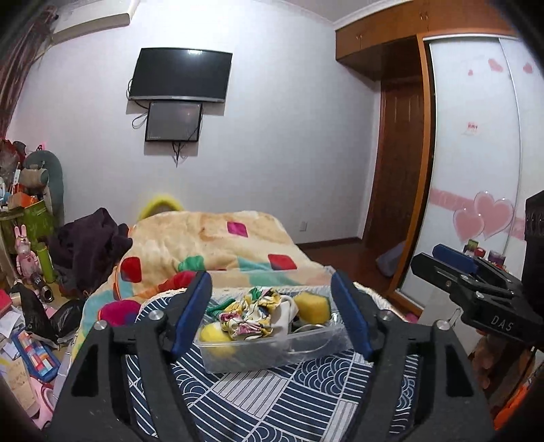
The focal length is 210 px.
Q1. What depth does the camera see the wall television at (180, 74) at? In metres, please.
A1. 1.118 m

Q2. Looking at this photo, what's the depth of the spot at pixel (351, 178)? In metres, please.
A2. 2.153 m

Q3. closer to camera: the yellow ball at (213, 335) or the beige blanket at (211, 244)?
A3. the yellow ball

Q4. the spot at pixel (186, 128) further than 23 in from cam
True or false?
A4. true

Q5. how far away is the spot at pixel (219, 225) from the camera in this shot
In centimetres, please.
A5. 84.0 cm

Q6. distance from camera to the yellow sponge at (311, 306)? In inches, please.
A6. 9.7 in

